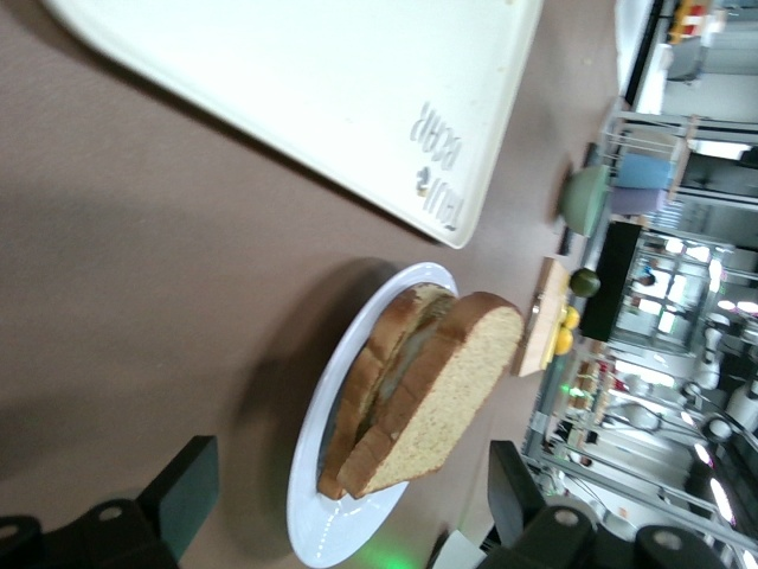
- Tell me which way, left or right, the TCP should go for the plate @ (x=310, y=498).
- left
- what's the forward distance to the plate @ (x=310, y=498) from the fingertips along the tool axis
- 0.102 m
